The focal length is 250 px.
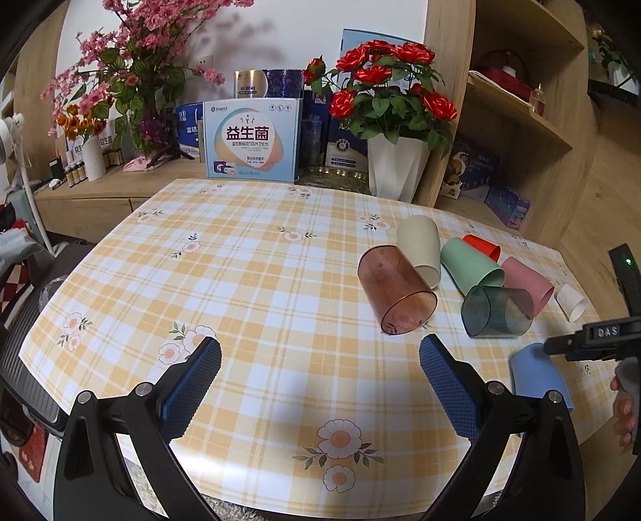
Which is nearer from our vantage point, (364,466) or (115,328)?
(364,466)

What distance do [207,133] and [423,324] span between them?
69.7cm

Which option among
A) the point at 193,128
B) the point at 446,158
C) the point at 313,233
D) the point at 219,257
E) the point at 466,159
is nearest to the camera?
the point at 219,257

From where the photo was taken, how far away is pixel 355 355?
24.9 cm

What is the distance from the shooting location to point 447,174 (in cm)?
69.7

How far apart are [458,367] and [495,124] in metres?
1.020

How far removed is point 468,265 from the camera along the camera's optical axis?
312mm

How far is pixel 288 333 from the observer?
0.863ft

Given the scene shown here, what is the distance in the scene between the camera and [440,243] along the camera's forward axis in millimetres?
452

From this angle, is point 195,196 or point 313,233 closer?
point 313,233

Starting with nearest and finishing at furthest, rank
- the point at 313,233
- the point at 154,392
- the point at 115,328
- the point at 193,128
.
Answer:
the point at 154,392 → the point at 115,328 → the point at 313,233 → the point at 193,128

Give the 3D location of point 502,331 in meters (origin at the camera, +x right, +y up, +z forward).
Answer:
(0.240, -0.085, 0.249)

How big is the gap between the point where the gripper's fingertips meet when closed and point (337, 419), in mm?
123

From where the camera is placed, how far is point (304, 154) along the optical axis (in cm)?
74.0

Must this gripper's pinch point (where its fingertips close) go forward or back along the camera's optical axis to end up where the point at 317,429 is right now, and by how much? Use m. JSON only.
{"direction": "forward", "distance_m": 0.054}

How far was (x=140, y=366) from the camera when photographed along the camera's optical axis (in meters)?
0.198

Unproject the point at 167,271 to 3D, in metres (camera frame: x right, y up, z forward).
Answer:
(-0.219, -0.008, 0.311)

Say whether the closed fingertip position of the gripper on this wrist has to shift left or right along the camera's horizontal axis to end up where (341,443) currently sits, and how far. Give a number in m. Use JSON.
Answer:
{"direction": "right", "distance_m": 0.020}

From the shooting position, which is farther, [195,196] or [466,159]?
[466,159]

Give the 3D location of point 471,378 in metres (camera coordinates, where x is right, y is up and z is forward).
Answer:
(0.056, -0.041, 0.071)

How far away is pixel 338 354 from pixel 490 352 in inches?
8.25

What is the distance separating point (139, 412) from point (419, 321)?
280 mm

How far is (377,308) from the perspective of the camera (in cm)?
26.3

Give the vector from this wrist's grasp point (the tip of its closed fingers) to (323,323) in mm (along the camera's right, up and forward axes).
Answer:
(6, -31, 148)

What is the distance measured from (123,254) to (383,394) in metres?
0.436

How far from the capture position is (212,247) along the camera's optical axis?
0.364 m

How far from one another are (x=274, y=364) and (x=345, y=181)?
0.605 metres
